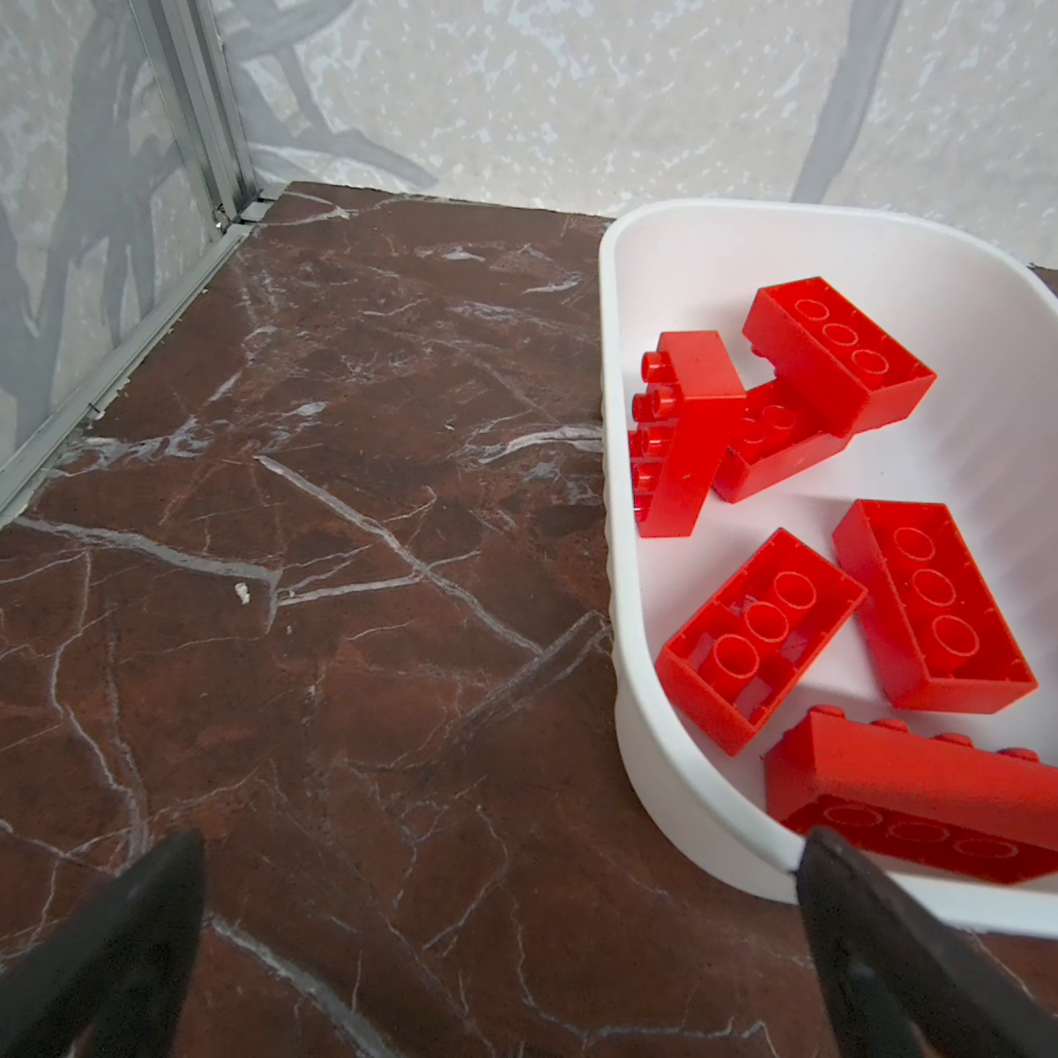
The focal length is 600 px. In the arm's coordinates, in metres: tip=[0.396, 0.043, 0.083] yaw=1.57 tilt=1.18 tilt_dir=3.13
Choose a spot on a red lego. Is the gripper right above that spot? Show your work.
Red lego: at (936, 802)
Where the gripper would land: (492, 947)
Offset right in the picture ≈ 0.103 m
Offset up in the picture ≈ 0.021 m
Picture right, in the arm's axes = (cos(yaw), sin(yaw)) = (cos(1.57), sin(1.57)) = (0.001, 1.000)
Picture up, in the arm's axes = (-sin(yaw), cos(yaw)) = (-1.000, 0.001)
Move = offset right × picture right + offset up × picture up = 0.103 × (0.001, 1.000) + 0.021 × (-1.000, 0.001) = (-0.021, 0.103) m
New position = tip + move = (0.396, 0.043) + (-0.021, 0.103) = (0.375, 0.146) m
Length of the move = √((-0.021)² + 0.103²) = 0.105 m
Lined up (within 0.02 m)? 0.105 ≥ 0.02, so no
